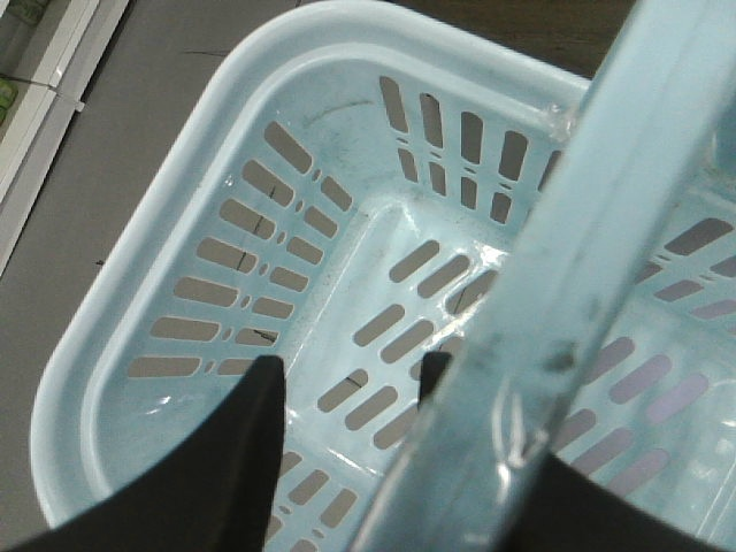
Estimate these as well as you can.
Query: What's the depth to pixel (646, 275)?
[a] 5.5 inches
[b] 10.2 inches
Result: b
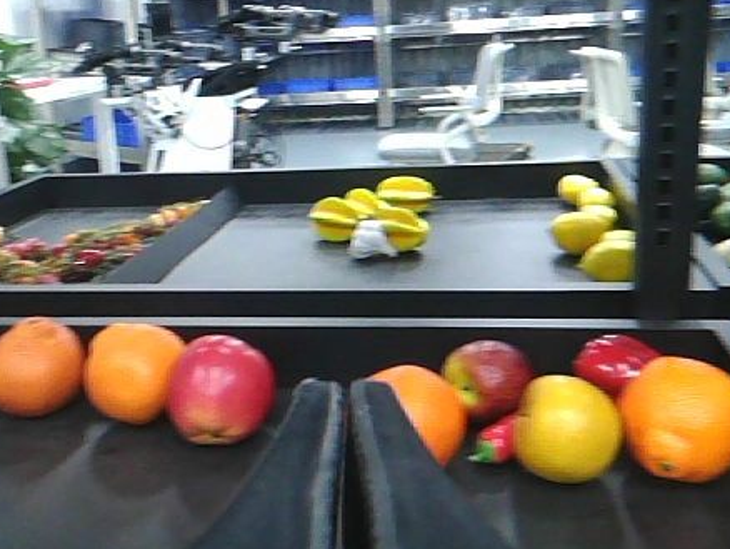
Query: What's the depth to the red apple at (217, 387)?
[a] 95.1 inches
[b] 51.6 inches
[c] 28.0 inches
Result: c
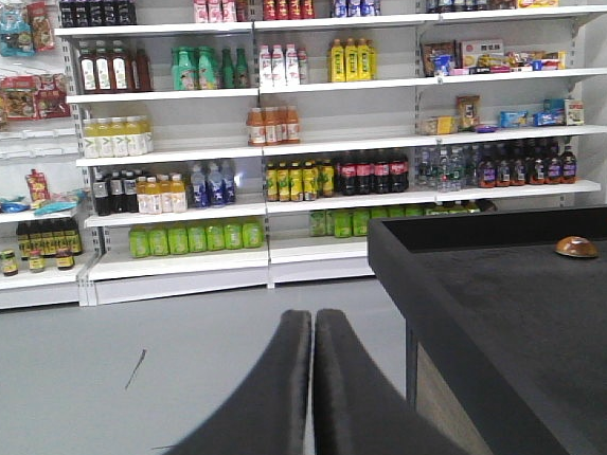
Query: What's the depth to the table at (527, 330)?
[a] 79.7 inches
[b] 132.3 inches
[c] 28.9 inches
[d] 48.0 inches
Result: c
